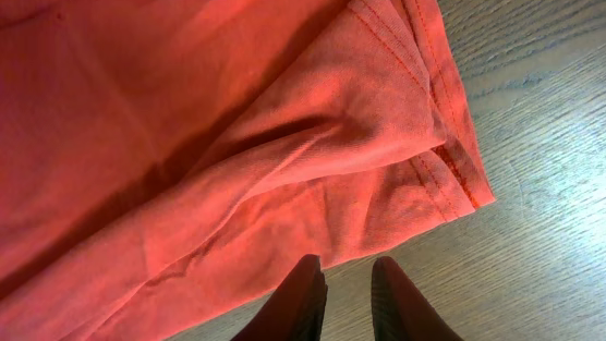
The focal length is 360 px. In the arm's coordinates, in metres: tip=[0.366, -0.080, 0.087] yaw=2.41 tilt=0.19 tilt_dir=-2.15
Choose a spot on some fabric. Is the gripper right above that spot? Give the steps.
Fabric: pixel (238, 130)
Where the gripper would land: (351, 172)
Error right in the picture: about -0.058 m
Error up in the picture: about 0.021 m
Picture right, in the arm's axes = (cos(yaw), sin(yaw)) = (cos(2.41), sin(2.41)) = (-0.744, 0.668)
Picture up, in the arm's axes = (-sin(yaw), cos(yaw)) = (-0.668, -0.744)
Move = error right * picture right + error up * picture up = -0.058 * (-0.744, 0.668) + 0.021 * (-0.668, -0.744) = (0.029, -0.054) m
Goal = tip + move = (0.366, -0.080) + (0.029, -0.054) = (0.395, -0.134) m
Length of the move = sqrt(0.029^2 + (-0.054)^2) = 0.061 m
Lined up (within 0.02 m)? 0.061 >= 0.02, so no
